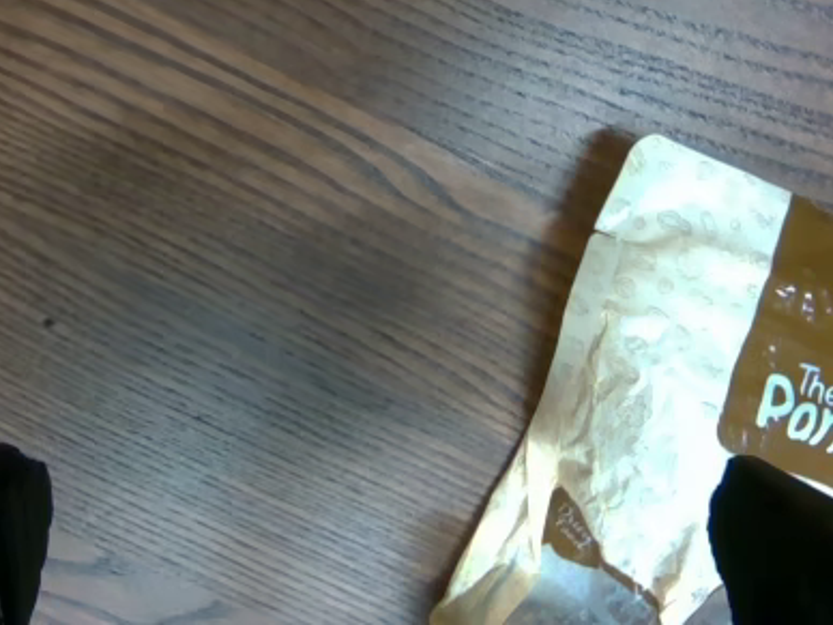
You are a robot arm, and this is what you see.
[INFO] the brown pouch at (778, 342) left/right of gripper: right
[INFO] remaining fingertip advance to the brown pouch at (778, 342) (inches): 3
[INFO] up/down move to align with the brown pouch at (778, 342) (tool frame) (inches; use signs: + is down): 1
